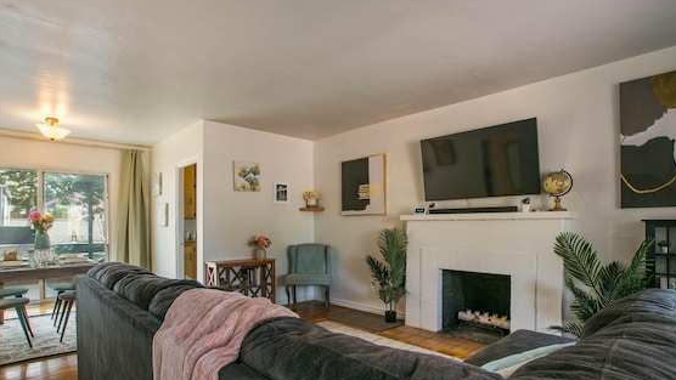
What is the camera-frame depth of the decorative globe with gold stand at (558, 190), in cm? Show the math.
Edges: (560, 169), (560, 211)
Actual span parallel to the image plane ≈ 35.7 cm
Span in pixels = 211 − 169 = 42 px
Focal length ≈ 350 px
Distance from the camera = focal length × actual span / span in pixels = 350 × 35.7 / 42 = 297.5 cm
